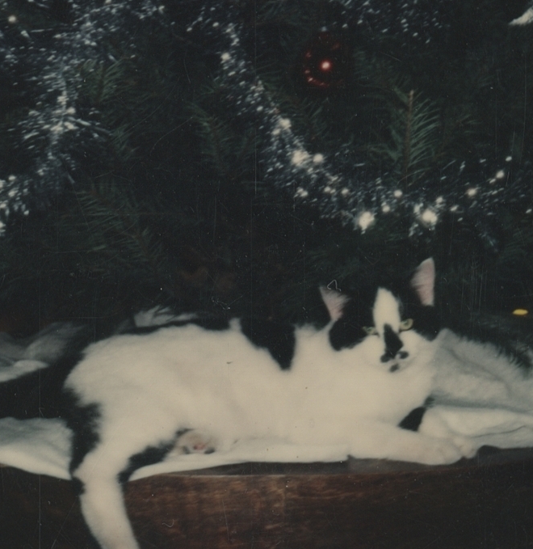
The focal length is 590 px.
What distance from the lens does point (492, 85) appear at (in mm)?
830

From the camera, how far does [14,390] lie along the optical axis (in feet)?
3.16

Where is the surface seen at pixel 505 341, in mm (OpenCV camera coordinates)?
(404, 113, 995)

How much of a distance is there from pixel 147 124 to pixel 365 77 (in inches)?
12.4

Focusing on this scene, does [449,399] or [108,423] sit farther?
[449,399]

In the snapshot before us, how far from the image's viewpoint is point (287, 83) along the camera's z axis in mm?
839

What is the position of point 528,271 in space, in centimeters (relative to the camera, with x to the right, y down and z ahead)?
(42, -1, 93)

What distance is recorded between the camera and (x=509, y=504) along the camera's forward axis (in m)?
0.91

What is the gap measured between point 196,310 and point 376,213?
0.34 meters

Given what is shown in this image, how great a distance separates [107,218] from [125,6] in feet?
0.96

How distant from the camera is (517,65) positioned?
32.5 inches

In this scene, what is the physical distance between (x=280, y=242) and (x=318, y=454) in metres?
0.33

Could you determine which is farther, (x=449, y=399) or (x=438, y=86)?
(x=449, y=399)

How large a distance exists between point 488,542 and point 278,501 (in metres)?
0.33

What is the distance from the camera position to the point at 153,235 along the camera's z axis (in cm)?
90

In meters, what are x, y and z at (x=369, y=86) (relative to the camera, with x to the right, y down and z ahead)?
(0.14, -0.26, 0.82)

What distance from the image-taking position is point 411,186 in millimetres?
864

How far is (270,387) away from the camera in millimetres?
969

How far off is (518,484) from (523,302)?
288 mm

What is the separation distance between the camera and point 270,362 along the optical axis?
0.97 m
